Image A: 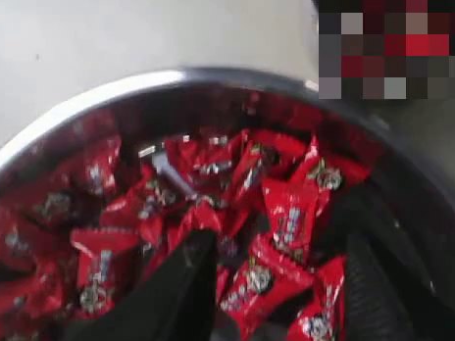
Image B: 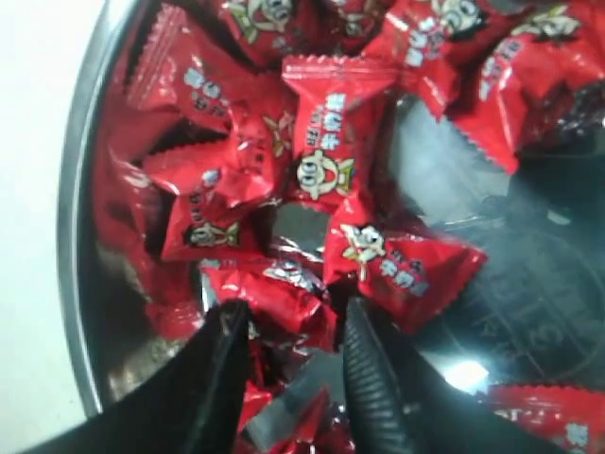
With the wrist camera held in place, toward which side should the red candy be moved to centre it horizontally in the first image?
Left.
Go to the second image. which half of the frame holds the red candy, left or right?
Right.
